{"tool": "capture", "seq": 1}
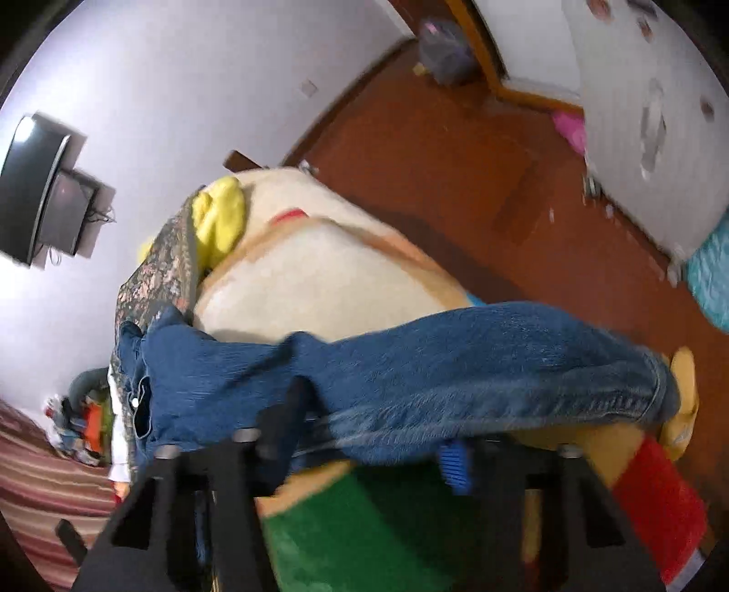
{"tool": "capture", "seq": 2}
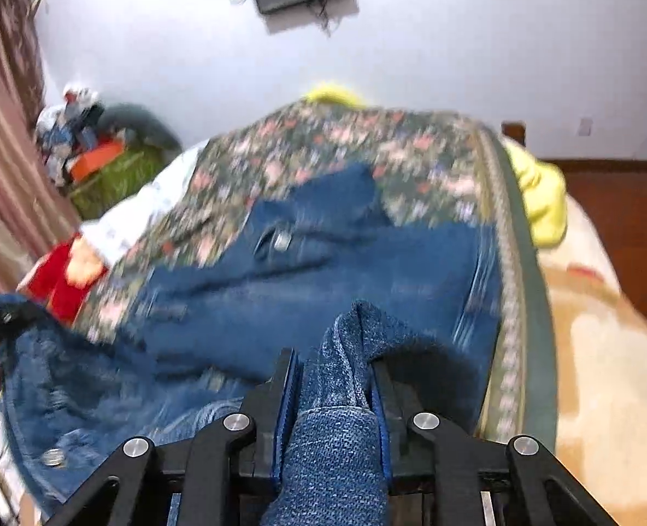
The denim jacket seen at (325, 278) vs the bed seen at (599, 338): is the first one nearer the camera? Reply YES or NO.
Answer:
NO
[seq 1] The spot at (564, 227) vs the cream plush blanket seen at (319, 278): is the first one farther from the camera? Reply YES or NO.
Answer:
YES
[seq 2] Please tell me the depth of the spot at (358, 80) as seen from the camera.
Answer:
Around 134.6 cm
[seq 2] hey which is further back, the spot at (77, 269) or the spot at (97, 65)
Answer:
The spot at (97, 65)
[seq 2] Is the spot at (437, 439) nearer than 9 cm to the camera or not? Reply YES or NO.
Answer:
YES
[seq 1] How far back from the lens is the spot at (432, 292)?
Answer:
Around 16.3 cm
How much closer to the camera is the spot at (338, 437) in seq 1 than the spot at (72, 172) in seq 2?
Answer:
122.2 cm
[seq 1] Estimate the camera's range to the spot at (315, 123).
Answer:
Around 137.1 cm
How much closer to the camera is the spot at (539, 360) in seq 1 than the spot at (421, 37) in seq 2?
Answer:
107.6 cm
